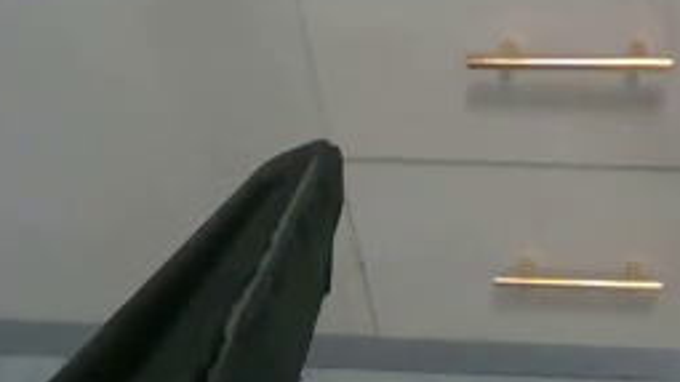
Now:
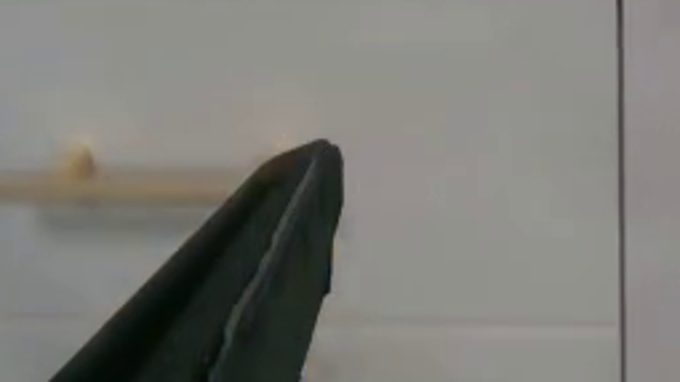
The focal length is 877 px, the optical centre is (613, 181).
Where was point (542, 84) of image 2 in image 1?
out of view
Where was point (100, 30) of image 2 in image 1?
out of view
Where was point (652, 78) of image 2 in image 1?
out of view
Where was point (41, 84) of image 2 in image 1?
out of view
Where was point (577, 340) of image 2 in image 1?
out of view
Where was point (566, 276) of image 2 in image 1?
out of view
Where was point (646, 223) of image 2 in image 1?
out of view
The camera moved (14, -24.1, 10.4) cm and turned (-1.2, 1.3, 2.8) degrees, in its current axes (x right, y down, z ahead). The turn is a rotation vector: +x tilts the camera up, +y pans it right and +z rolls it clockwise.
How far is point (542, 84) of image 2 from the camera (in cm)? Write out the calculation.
In image 1: out of view, so can't triangulate
Depth: about 37.3 cm
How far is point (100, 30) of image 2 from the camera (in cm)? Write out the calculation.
In image 1: out of view, so can't triangulate
Depth: about 35.2 cm
